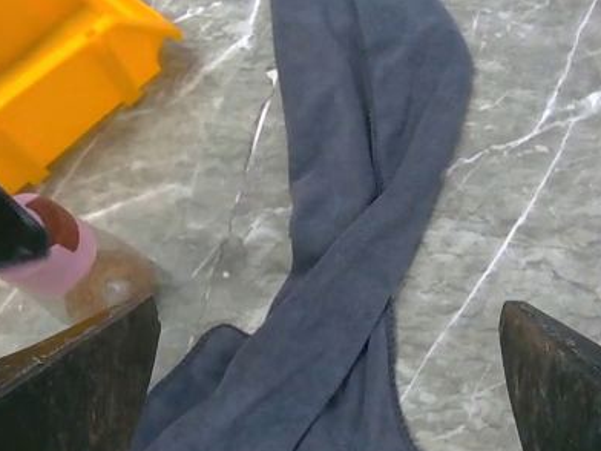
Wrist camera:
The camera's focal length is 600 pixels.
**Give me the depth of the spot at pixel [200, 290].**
15.9 in

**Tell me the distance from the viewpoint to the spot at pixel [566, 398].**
3.9 in

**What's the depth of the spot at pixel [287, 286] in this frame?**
15.2 in

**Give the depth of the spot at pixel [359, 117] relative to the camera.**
16.2 in

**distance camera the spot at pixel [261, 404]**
13.6 in

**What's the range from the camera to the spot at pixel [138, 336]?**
5.6 in

